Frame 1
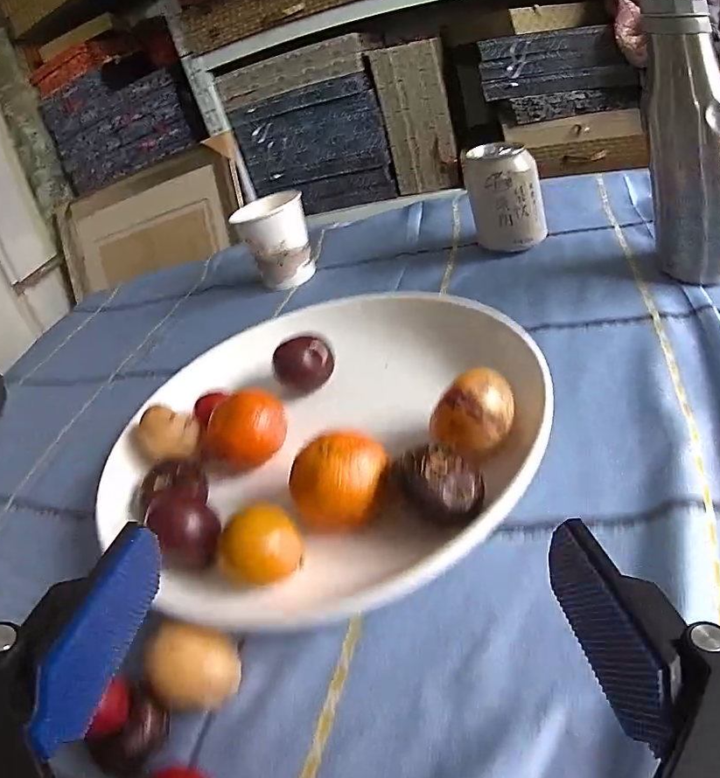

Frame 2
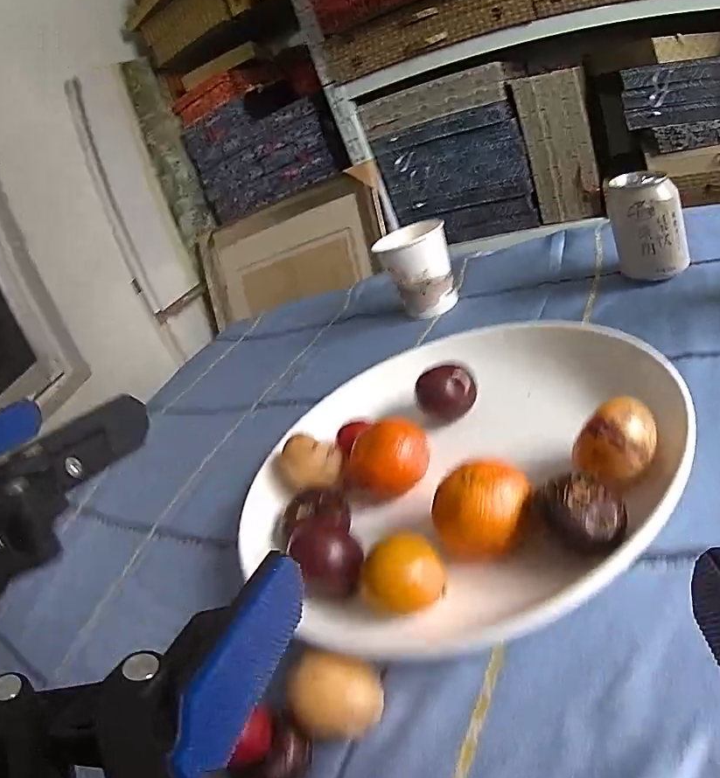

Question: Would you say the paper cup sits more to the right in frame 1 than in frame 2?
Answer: no

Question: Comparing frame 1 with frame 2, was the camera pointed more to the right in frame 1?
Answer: yes

